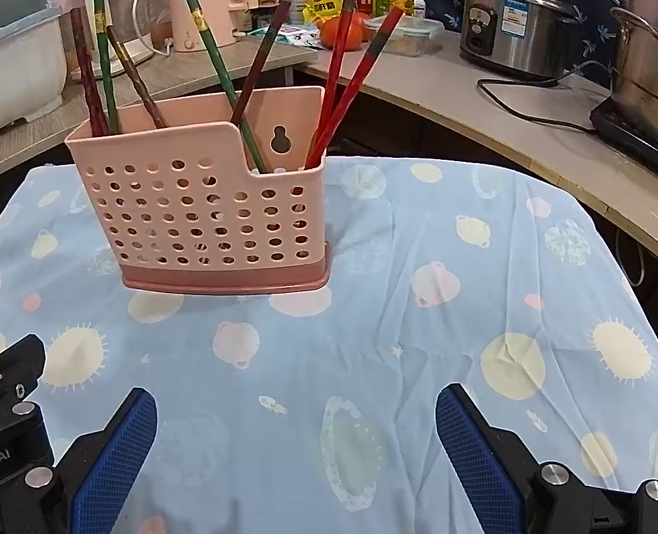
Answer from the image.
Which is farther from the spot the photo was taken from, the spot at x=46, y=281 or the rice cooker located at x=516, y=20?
the rice cooker located at x=516, y=20
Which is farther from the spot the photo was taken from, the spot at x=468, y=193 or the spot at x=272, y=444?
the spot at x=468, y=193
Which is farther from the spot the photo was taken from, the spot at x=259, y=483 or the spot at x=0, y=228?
the spot at x=0, y=228
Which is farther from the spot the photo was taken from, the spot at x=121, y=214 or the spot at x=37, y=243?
the spot at x=37, y=243
